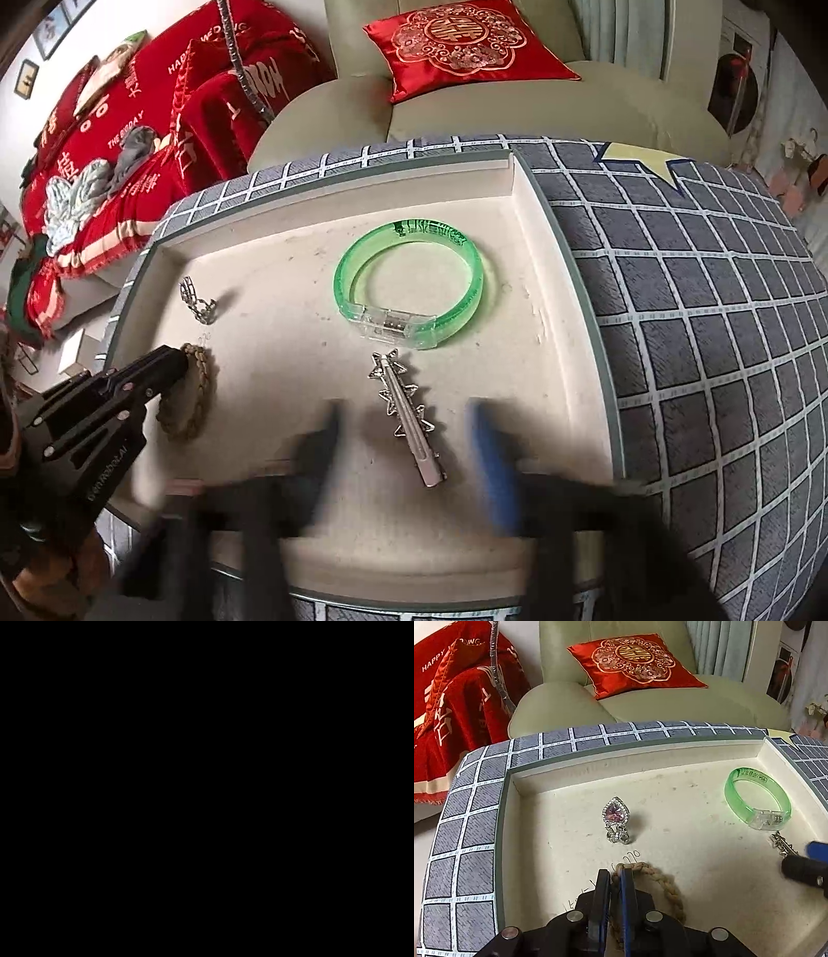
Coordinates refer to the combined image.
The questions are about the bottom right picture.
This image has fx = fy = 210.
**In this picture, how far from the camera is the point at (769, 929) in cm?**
9.5

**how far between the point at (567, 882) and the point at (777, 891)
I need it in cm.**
15.9

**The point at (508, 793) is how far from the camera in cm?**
14.7

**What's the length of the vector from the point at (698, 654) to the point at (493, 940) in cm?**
134.0

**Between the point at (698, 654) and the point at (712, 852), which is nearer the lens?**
point at (712, 852)

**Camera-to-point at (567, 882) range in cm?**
12.5

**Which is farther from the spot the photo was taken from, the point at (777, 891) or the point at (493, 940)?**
point at (777, 891)

